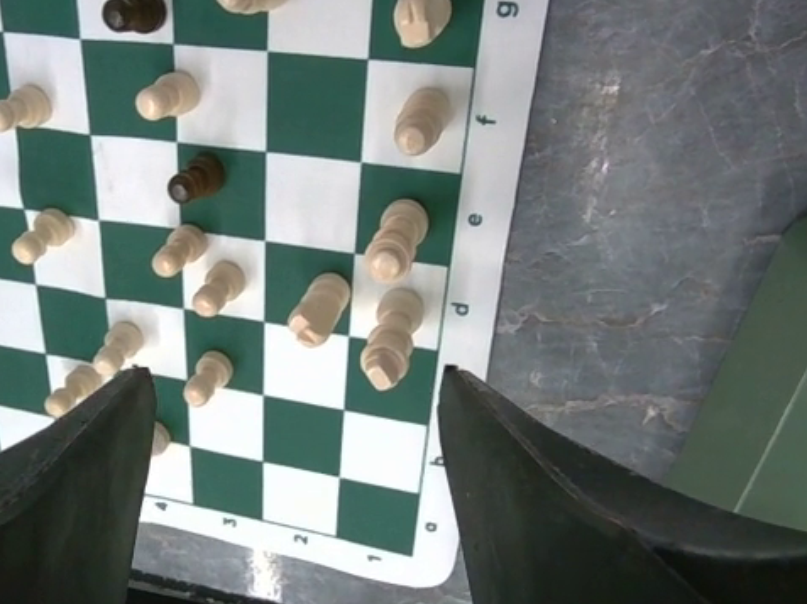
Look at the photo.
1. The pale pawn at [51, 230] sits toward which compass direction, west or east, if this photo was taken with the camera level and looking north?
west
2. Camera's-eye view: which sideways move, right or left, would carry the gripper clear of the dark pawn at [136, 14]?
right
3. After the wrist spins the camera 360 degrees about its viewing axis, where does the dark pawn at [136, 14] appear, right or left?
left
